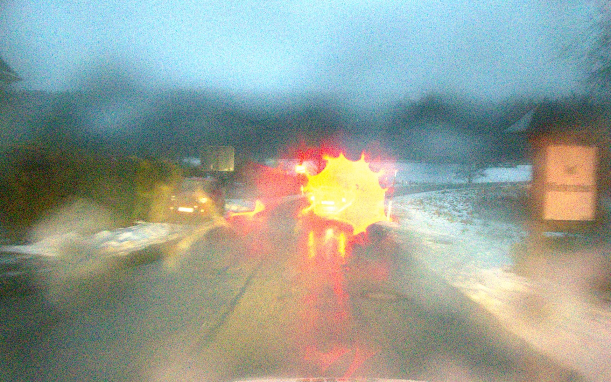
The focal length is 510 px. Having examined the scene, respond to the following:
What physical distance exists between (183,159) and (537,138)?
657 inches

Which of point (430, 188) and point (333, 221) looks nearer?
point (333, 221)

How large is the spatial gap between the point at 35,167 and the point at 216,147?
16.9m

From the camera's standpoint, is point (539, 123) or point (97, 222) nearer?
point (539, 123)

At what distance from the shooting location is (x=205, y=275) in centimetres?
841

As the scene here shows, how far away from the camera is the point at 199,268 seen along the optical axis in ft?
29.8

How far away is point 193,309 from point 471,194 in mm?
37039

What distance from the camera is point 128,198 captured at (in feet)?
52.1

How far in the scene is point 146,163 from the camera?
1730 cm

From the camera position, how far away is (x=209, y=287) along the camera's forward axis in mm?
7400

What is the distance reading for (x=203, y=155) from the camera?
27467 mm

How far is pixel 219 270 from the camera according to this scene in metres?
9.16

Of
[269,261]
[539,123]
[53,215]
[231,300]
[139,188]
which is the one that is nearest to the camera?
[231,300]

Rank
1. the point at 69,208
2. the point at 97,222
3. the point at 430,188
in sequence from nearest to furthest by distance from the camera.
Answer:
the point at 69,208 → the point at 97,222 → the point at 430,188

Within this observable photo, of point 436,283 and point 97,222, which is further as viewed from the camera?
point 97,222

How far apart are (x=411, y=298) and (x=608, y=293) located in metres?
3.07

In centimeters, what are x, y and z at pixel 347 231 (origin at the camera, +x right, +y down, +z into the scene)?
(147, 167, 2054)

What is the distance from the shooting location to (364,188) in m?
24.1

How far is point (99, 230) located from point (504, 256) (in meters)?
10.9

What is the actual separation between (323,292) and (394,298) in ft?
3.33

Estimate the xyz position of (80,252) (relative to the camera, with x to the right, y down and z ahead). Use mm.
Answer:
(-4451, 1192, 9964)

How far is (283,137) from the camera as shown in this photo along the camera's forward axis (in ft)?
161

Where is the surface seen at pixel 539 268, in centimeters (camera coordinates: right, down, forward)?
(370, 125, 832)
